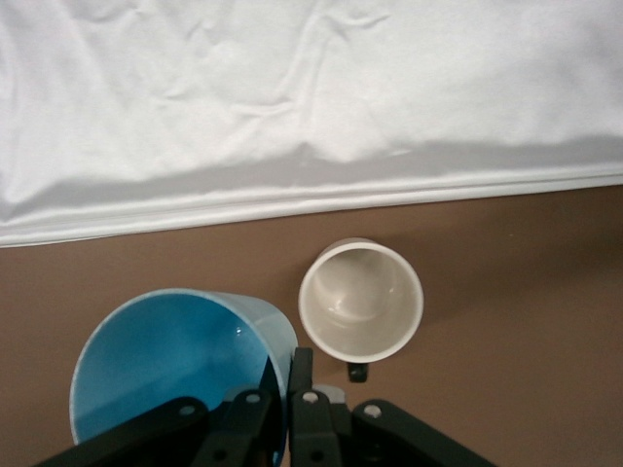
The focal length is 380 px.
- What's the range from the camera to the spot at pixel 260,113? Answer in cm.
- Approximately 36.1 centimetres.
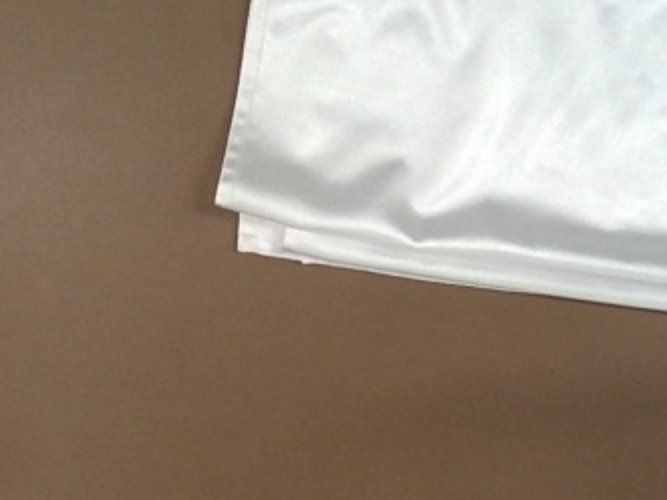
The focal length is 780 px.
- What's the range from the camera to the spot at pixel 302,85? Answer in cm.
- Approximately 53.8 centimetres.
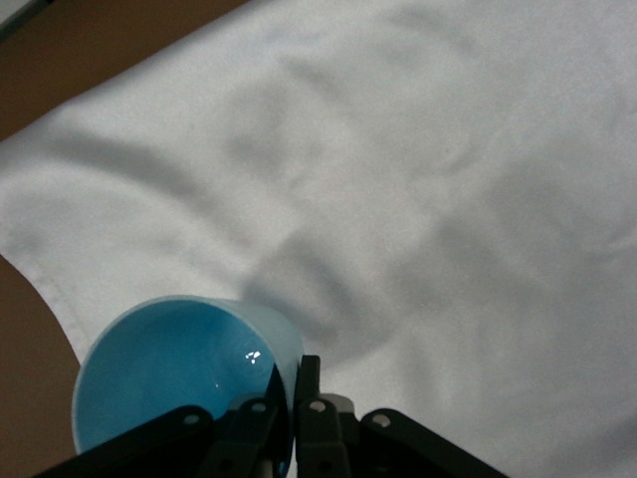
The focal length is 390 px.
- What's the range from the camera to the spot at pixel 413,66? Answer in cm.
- Approximately 22.5 centimetres.
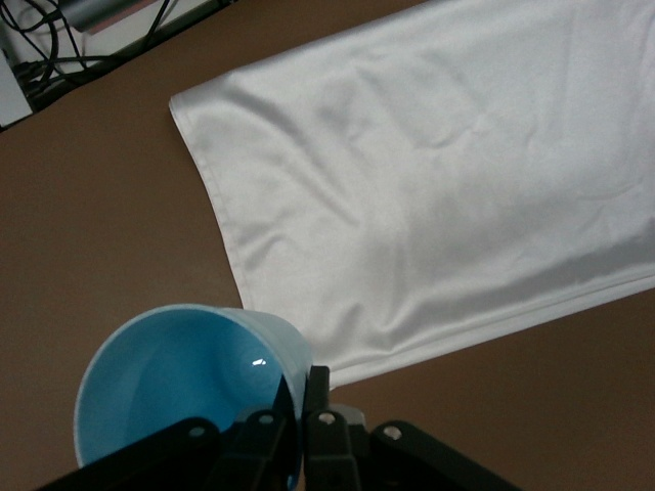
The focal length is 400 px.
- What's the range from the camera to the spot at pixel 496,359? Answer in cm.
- Approximately 41.7 centimetres.
